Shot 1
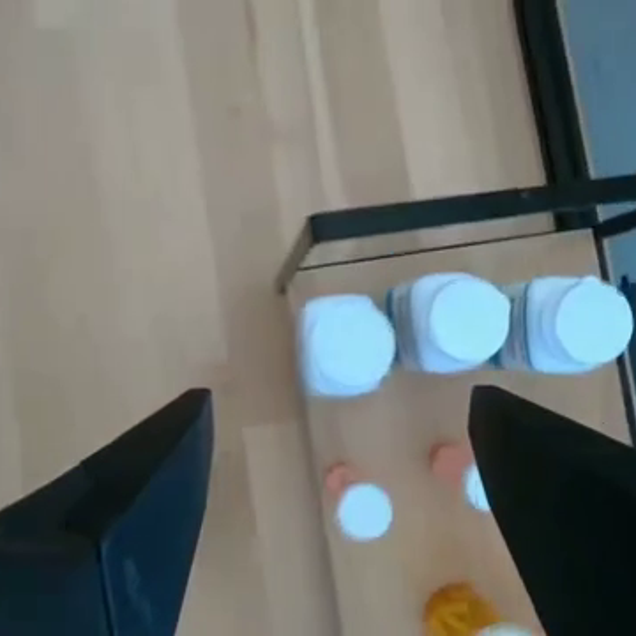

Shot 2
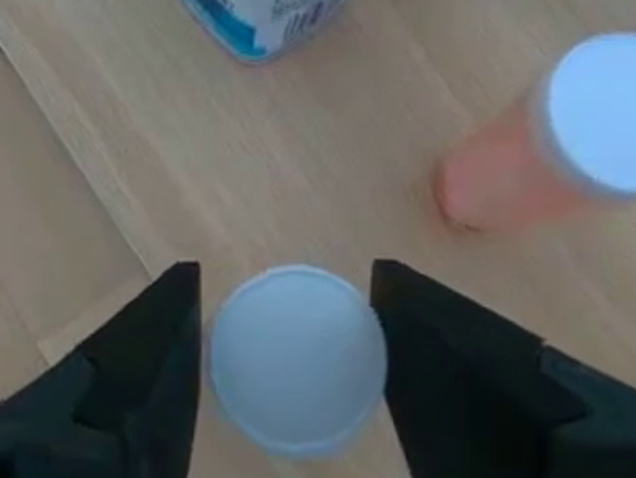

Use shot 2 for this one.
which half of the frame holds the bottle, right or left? right
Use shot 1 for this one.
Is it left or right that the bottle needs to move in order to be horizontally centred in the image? left
